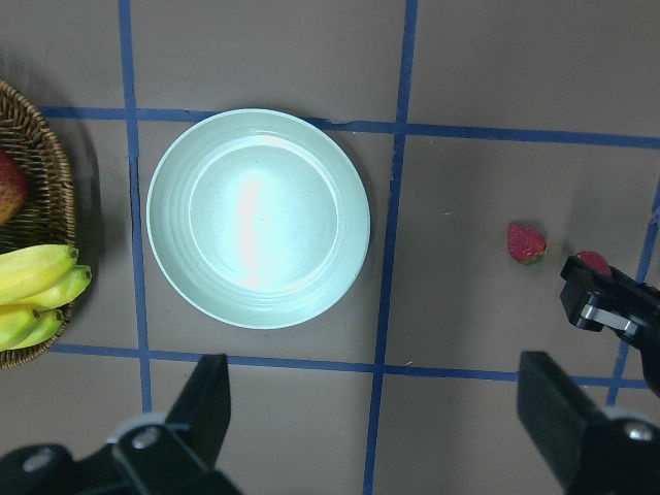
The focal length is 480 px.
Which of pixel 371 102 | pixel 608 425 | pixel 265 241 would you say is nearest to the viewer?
pixel 608 425

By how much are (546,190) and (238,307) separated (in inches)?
11.75

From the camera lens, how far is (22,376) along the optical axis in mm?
495

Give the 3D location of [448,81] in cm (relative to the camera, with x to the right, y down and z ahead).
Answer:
(9.3, -13.9, 40.9)

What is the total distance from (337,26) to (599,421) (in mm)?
371

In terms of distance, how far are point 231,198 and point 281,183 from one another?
0.047 metres

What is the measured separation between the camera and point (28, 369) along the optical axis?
0.493m

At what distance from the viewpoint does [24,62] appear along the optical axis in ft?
1.355

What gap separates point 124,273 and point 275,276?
147 mm

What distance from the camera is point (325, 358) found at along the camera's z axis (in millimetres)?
482

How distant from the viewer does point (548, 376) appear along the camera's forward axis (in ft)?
0.410

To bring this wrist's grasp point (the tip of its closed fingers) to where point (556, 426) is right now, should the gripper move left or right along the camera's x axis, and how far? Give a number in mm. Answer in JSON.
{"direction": "right", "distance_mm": 42}

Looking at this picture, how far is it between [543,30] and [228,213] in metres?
0.309

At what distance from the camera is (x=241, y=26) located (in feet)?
1.316

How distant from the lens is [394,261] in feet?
1.486

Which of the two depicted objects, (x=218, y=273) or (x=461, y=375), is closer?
(x=218, y=273)

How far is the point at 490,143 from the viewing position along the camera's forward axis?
0.422 m

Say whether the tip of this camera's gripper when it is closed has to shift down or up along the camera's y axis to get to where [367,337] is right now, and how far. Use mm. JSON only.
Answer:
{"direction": "down", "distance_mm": 52}

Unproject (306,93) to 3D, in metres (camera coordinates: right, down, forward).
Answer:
(-0.027, -0.131, 0.414)

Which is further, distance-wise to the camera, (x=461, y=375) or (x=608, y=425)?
(x=461, y=375)

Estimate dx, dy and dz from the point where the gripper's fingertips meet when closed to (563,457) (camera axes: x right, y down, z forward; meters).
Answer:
(0.042, 0.012, -0.045)

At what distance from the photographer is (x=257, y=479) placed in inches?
20.62

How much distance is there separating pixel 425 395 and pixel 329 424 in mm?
104

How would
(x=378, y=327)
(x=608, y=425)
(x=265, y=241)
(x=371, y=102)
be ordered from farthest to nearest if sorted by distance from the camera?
(x=378, y=327) > (x=265, y=241) > (x=371, y=102) > (x=608, y=425)

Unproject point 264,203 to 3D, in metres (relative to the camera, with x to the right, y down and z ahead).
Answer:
(-0.066, -0.038, 0.433)

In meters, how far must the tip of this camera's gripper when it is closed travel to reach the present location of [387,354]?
0.330
